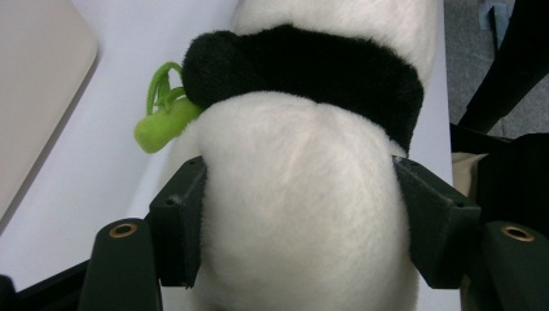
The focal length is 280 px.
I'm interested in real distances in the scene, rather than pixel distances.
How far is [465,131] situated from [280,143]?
1.503 ft

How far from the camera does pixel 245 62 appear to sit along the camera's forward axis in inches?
4.60

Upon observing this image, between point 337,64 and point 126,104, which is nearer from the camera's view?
point 337,64

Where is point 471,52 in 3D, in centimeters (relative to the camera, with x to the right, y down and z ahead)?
(78.2, -40.9, 110.5)

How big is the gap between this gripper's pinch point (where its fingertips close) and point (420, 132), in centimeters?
16.0

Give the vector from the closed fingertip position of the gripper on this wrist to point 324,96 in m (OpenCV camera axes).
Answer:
(0.011, -0.032, 0.004)

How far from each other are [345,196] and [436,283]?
3.0 cm

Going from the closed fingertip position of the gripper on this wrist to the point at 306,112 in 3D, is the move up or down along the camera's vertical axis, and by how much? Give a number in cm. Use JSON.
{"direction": "up", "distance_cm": 2.2}

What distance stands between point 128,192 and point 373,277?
0.201m

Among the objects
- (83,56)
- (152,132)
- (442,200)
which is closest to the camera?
(442,200)

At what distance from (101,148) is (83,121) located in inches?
1.34

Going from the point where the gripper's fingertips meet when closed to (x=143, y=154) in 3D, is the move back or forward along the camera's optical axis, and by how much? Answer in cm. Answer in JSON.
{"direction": "forward", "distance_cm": 11.4}

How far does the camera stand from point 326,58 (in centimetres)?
10.7

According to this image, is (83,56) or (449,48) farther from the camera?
(449,48)

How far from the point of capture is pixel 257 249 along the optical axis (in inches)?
2.77

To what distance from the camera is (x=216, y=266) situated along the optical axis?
7.4 cm

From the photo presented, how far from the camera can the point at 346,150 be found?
8.2cm

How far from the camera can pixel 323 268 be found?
0.216 feet

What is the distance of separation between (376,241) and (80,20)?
28.7 centimetres

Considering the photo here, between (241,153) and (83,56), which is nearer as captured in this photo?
(241,153)

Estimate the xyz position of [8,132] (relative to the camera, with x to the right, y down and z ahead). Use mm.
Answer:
(-185, -16, 194)

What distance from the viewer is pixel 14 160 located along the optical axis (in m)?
0.202

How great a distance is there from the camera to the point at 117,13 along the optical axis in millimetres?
289

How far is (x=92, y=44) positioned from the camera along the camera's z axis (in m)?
0.252

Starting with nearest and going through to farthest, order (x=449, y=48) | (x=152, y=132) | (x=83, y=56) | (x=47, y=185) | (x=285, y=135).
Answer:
1. (x=285, y=135)
2. (x=152, y=132)
3. (x=47, y=185)
4. (x=83, y=56)
5. (x=449, y=48)

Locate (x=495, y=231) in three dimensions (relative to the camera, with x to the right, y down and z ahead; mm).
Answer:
(48, 16, 61)

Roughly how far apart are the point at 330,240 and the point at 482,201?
0.326 meters
